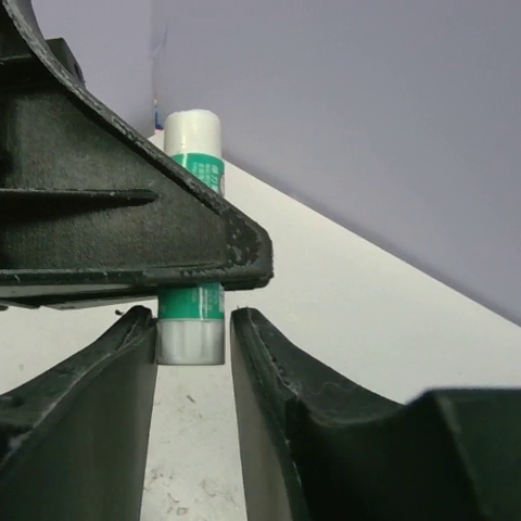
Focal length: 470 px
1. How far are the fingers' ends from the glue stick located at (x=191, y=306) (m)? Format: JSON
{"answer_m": 0.025}
